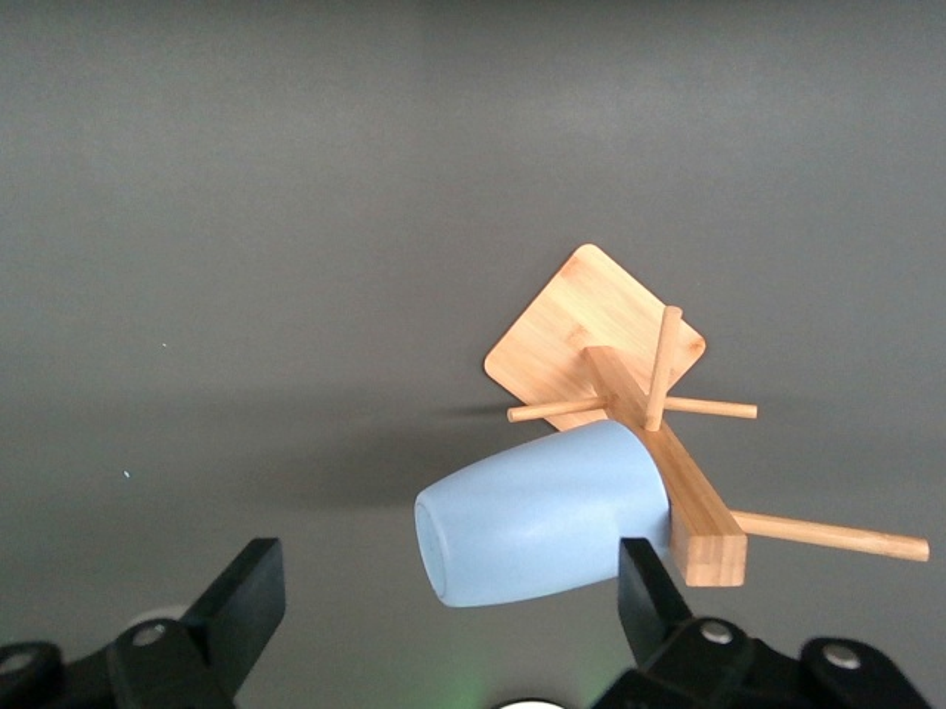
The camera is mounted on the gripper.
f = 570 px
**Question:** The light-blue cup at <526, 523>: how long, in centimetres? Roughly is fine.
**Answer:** The longest measurement of the light-blue cup at <526, 523> is around 11 centimetres.

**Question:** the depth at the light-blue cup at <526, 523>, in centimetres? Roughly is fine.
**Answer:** The distance from the camera to the light-blue cup at <526, 523> is 25 centimetres.

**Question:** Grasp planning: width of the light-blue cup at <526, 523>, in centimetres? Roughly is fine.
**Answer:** To grasp the light-blue cup at <526, 523>, the gripper must open about 7 centimetres.

